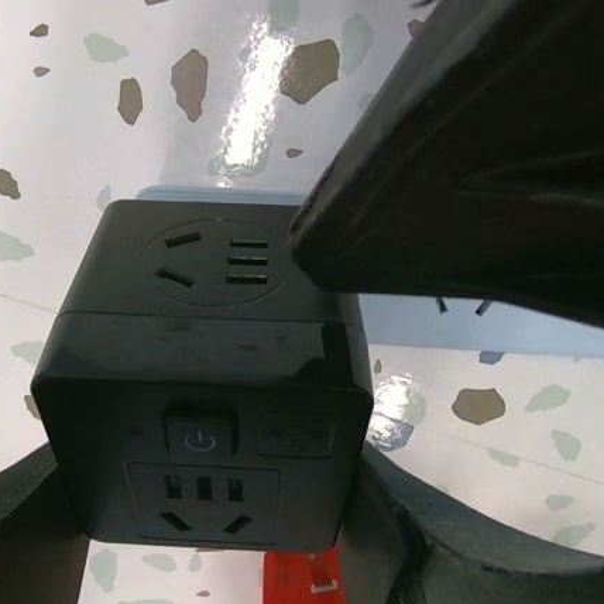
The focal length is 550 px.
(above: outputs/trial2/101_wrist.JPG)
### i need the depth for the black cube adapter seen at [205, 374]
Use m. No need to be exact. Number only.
0.09

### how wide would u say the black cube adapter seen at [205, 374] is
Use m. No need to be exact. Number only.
0.06

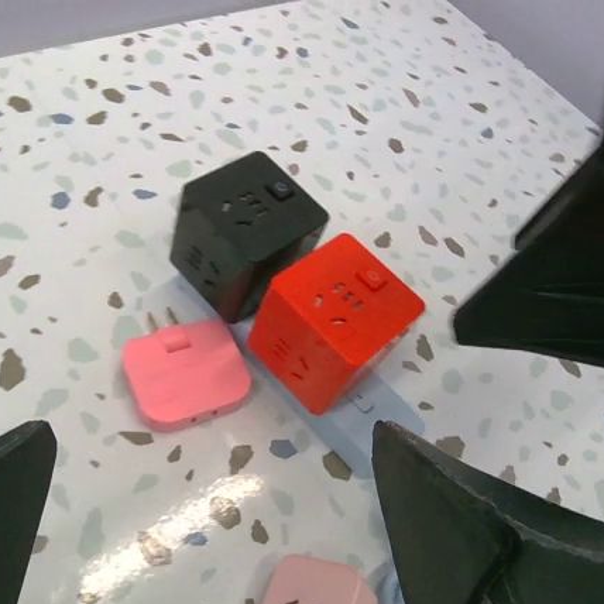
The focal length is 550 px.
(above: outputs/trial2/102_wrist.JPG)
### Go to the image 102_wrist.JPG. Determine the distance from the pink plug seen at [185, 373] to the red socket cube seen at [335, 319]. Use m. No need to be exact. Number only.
0.09

